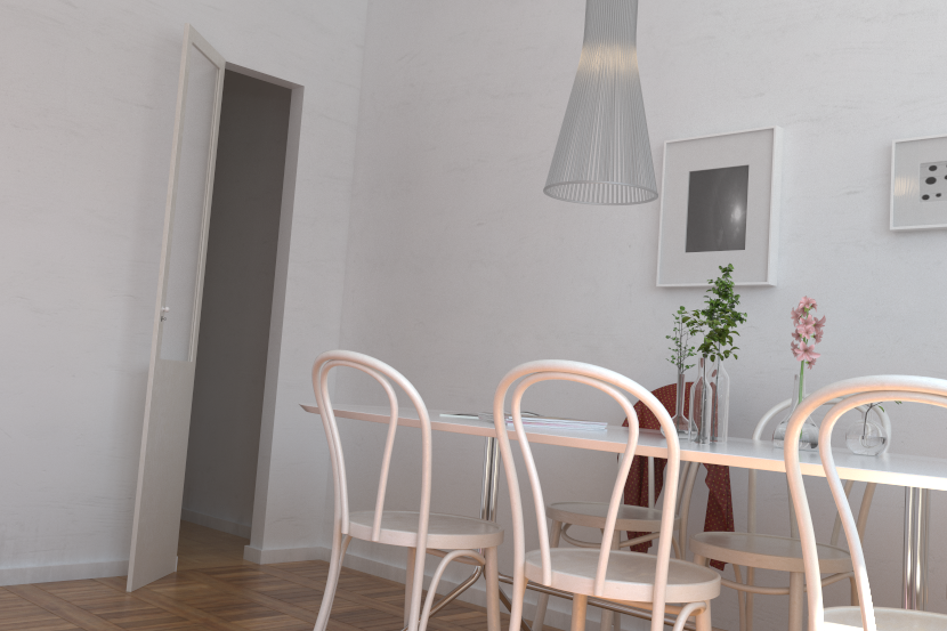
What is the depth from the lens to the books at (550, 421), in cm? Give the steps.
Opposite edges: (479, 419), (607, 424)
Real size across the view ≈ 32.4 cm
Apparent size = √((607 − 479)² + (424 − 419)²) = 128 px
Focal length ≈ 1010 px
Distance from the camera = focal length × real size ÷ apparent size = 1010 × 32.4 ÷ 128 = 255.7 cm
